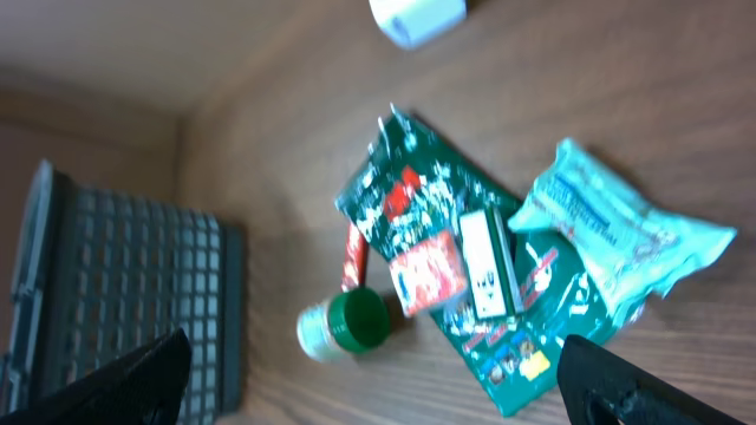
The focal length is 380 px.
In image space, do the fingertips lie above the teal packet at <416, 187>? Nope.
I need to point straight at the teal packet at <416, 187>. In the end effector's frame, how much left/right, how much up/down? Move 0.041 m to the right and 0.070 m down.
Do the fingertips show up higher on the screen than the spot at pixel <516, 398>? Yep.
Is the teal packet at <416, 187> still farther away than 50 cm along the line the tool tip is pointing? Nope
